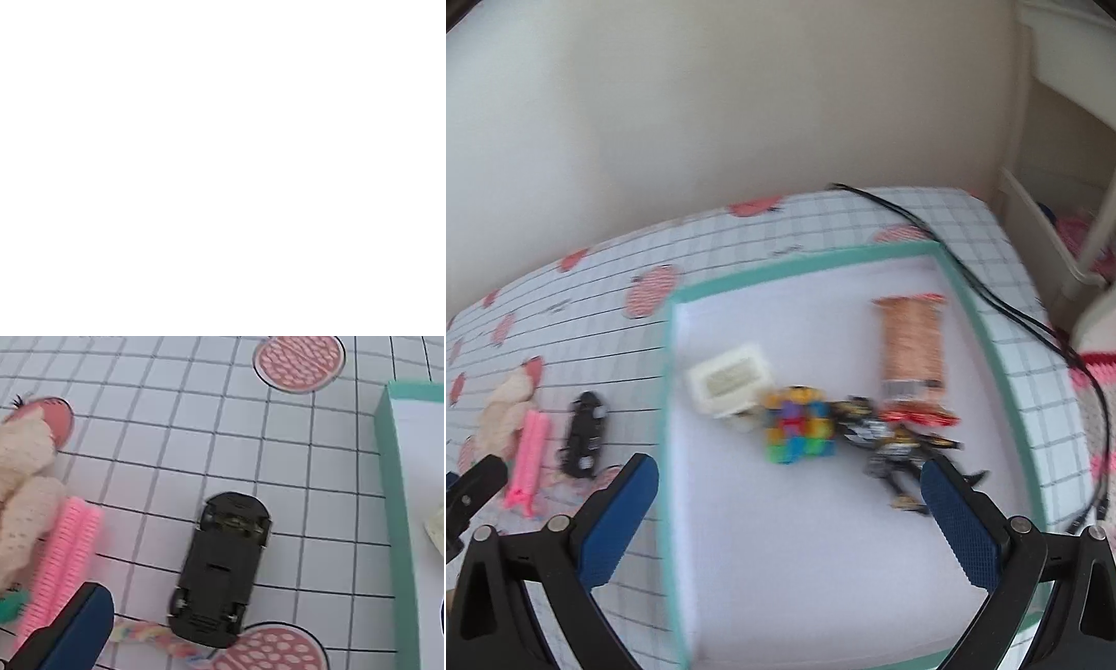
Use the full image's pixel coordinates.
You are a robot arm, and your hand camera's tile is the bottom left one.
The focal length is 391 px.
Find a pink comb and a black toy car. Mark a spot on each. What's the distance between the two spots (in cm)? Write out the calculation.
Pink comb: pixel (64, 570), depth: about 16.5 cm
Black toy car: pixel (222, 570), depth: about 17.2 cm
Offset across the image: about 7.8 cm
Depth offset = 17.2 - 16.5 = 0.7 cm
Straight-line distance = sqrt(offset across the image^2 + depth offset^2) = sqrt(7.8^2 + 0.7^2) = 7.8 cm
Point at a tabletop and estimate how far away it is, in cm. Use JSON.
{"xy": [163, 421], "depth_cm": 23.6}
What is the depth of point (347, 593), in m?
0.19
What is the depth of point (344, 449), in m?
0.23
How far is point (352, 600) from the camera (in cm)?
19.1
